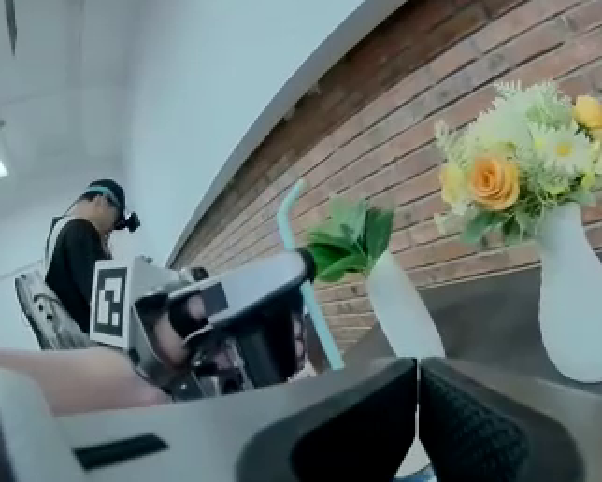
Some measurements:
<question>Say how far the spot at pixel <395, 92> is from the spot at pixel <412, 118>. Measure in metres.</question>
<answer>0.082</answer>
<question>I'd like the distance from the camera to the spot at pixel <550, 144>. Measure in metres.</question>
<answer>0.131</answer>
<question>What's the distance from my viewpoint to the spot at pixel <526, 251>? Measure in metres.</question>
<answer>0.474</answer>
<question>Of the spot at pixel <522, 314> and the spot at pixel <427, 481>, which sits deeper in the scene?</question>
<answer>spot at pixel <522, 314></answer>
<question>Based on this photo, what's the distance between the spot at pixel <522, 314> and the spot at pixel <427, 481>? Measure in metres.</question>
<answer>0.346</answer>
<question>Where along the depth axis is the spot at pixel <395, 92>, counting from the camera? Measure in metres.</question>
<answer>0.614</answer>
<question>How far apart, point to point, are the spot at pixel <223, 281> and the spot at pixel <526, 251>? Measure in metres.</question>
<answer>0.590</answer>
